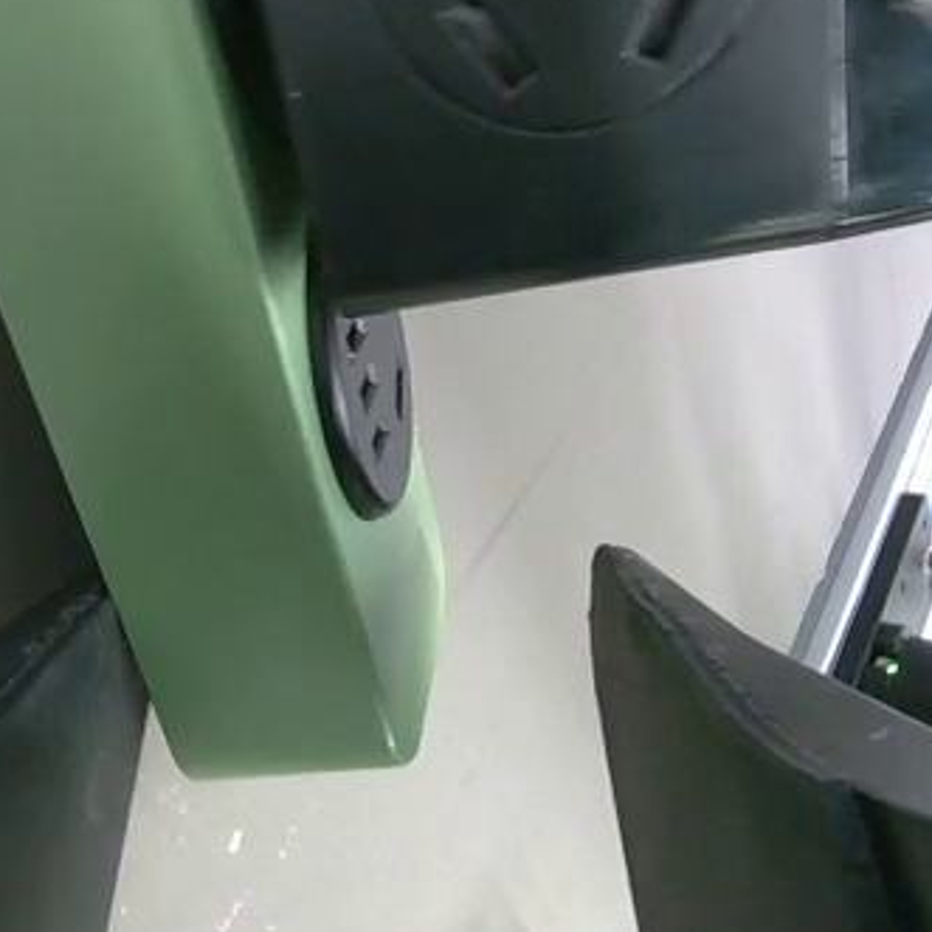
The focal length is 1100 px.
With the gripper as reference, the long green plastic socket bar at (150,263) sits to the left.
